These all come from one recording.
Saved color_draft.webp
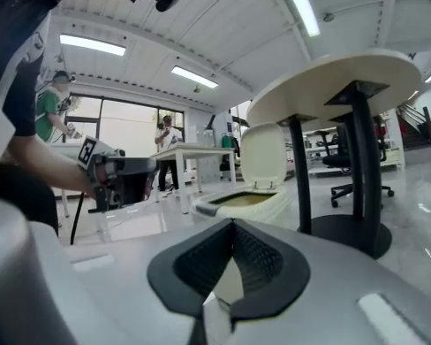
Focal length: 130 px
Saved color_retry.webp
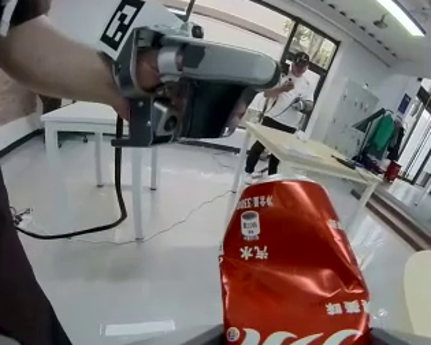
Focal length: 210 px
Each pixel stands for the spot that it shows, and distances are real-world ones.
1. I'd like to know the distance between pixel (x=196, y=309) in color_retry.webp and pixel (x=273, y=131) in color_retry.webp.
~4.9 ft
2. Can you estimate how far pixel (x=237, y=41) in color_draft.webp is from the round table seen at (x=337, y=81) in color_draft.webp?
~8.7 ft
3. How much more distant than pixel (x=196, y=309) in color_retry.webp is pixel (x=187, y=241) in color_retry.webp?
~1.6 ft
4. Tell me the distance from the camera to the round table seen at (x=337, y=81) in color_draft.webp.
~0.7 ft
